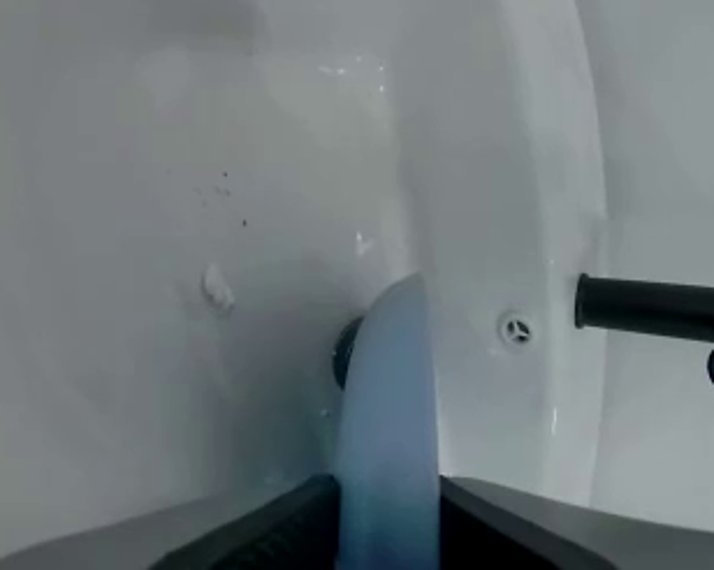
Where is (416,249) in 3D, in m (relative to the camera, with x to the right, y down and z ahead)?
(0.047, -0.029, 0.279)

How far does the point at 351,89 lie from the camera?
0.222 m

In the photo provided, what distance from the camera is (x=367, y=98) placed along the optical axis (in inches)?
9.13

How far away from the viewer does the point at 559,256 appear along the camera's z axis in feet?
0.747

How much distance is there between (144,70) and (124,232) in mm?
76

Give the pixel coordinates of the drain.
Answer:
(348, 351)

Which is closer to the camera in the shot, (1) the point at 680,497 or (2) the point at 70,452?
(2) the point at 70,452

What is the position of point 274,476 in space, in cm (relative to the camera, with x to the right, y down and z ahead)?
(-5.5, 12.4, 20.7)

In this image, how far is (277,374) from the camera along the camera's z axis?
211 mm

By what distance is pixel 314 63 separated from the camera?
0.200m

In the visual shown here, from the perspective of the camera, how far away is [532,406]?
0.257m

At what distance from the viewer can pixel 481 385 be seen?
282 mm

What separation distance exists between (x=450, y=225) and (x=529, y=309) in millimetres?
85

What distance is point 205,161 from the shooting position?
16.5 cm

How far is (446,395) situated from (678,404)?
0.871 feet

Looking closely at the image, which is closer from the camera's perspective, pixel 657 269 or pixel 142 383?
pixel 142 383

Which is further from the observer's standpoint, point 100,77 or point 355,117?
point 355,117

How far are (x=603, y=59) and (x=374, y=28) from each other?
0.215m

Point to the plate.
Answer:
(388, 508)
